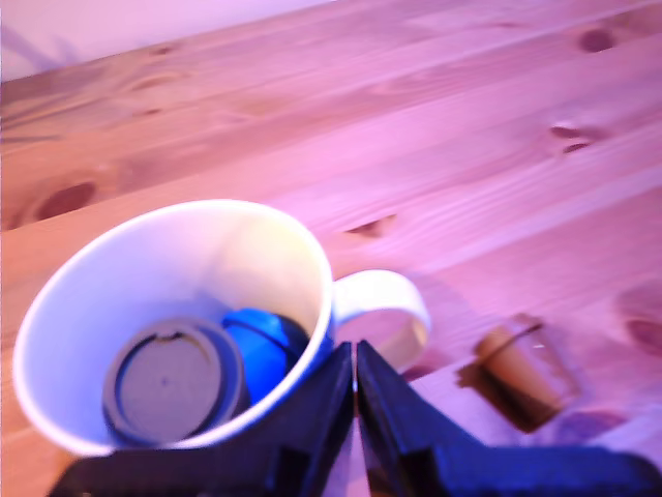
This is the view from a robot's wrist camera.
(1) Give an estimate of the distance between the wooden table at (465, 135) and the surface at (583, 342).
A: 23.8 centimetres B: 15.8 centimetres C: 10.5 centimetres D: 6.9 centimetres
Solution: B: 15.8 centimetres
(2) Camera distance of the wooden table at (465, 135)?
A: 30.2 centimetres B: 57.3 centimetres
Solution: A: 30.2 centimetres
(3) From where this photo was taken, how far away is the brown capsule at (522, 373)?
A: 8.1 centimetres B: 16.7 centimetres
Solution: B: 16.7 centimetres
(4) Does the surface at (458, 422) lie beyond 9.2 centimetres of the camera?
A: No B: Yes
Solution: B: Yes
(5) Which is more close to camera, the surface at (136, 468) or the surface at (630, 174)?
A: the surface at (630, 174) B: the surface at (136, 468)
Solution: B: the surface at (136, 468)
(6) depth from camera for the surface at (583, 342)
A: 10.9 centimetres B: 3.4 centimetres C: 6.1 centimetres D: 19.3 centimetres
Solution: D: 19.3 centimetres
